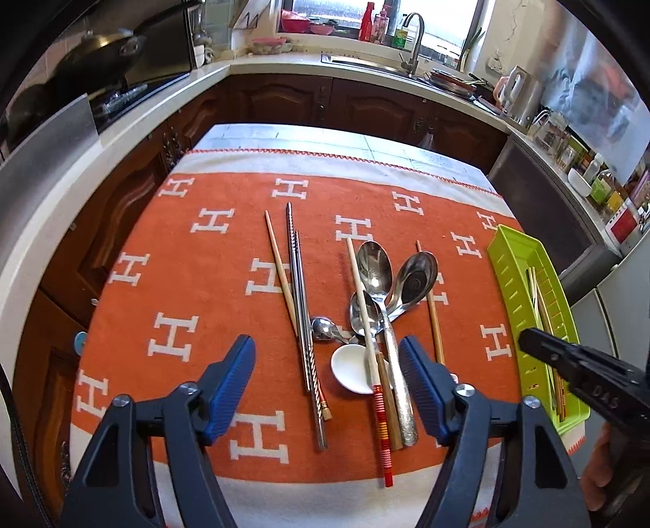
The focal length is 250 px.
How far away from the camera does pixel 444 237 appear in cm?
32.2

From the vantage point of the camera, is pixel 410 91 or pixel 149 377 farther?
pixel 410 91

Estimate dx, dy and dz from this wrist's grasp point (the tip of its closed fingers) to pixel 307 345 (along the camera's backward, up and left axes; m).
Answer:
(-0.071, -0.023, 0.013)

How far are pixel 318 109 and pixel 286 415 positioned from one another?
86.7 cm

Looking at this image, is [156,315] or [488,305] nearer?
[156,315]

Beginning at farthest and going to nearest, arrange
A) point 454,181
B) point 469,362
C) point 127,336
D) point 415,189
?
1. point 454,181
2. point 415,189
3. point 469,362
4. point 127,336

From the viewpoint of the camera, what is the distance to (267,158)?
0.371 meters

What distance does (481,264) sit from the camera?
12.02 inches

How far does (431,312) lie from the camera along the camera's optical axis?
245 mm

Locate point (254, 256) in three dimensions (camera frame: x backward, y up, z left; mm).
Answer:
(-257, 21, 74)

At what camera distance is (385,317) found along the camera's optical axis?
228mm

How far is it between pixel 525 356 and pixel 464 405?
0.247 m

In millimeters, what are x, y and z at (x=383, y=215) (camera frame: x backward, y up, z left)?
(-325, 81, -81)

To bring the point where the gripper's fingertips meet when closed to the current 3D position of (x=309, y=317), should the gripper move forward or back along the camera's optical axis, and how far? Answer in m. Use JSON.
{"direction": "forward", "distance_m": 0.089}

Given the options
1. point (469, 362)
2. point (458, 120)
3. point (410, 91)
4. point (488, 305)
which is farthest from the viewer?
point (458, 120)

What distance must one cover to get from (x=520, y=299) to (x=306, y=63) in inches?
33.79

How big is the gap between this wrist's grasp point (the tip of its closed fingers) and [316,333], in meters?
0.086

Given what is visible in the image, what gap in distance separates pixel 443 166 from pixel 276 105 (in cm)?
59.3

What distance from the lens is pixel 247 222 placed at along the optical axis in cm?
28.4

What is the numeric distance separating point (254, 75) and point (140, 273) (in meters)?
0.757

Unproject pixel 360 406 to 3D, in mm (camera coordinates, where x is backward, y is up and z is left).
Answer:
(-187, -109, -31)

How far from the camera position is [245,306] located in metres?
0.225

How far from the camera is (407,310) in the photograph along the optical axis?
0.240 metres

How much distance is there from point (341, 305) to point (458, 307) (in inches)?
5.51

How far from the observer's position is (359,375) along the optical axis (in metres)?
0.188

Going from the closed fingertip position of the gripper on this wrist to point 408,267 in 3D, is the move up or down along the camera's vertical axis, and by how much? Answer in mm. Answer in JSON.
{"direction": "up", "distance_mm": 43}

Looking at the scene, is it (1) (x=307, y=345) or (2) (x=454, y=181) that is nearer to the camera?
(1) (x=307, y=345)
